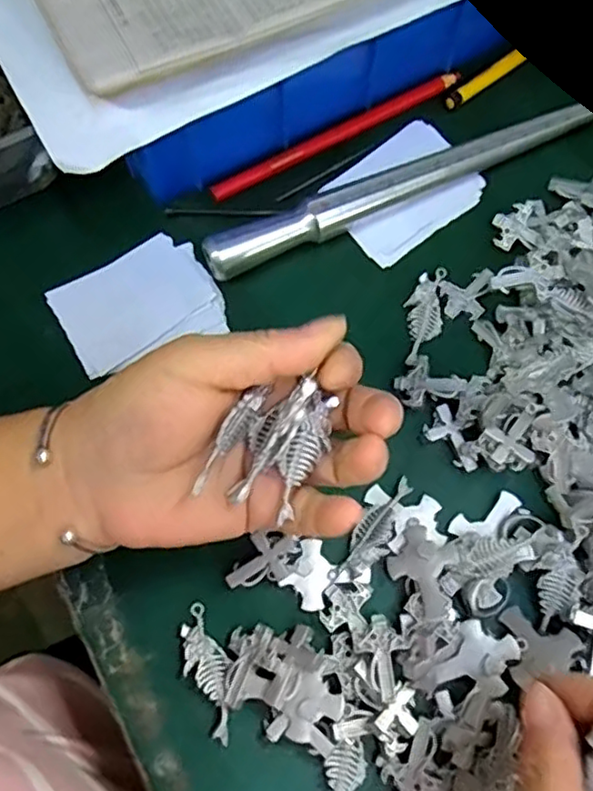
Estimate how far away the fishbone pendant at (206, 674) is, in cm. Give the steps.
Edge pixels: (196, 602), (225, 747)
True size parallel to the image plane: about 6.5 cm
Apparent size = sqrt((225 - 196)^2 + (747 - 602)^2) = 148 px
Focal length: about 640 px
Distance = focal length * true size / apparent size = 640 * 6.5 / 148 = 28.1 cm
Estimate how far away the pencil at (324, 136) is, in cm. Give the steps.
Edge pixels: (212, 196), (459, 74)
True size parallel to the image plane: about 15.8 cm
Apparent size = sqrt((459 - 212)^2 + (196 - 74)^2) = 275 px
Distance = focal length * true size / apparent size = 640 * 15.8 / 275 = 36.8 cm
